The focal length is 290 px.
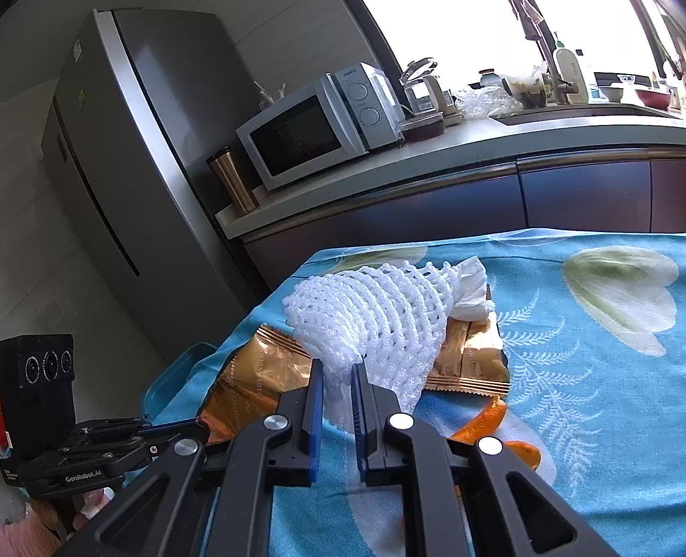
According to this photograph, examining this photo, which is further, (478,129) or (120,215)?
(120,215)

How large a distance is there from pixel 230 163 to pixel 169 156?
0.600 ft

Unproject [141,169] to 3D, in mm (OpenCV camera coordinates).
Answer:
(-562, -319, 630)

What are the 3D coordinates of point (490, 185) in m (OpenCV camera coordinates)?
(0.284, -0.183, 0.487)

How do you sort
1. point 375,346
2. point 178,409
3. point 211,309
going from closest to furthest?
point 375,346
point 178,409
point 211,309

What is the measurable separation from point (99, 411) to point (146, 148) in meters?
1.295

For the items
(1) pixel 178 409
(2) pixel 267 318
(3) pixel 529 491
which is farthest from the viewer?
(2) pixel 267 318

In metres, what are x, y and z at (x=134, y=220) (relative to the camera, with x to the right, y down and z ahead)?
(-0.684, -0.203, 0.764)

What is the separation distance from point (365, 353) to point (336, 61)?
115.8cm

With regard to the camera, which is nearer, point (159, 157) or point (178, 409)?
point (178, 409)

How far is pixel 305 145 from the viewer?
76.5cm

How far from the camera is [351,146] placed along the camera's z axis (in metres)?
0.693

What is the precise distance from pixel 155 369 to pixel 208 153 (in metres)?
1.217

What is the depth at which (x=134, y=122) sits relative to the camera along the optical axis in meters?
0.543

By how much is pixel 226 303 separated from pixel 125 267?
1.865 feet

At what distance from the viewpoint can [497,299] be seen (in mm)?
238

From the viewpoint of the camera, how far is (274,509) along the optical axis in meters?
0.149

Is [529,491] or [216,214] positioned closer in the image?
[529,491]

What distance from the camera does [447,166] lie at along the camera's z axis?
0.500 metres

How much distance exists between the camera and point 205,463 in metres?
0.060

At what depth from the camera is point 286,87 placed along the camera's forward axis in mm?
906

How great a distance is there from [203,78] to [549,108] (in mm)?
1171

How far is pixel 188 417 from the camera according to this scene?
26.5 centimetres
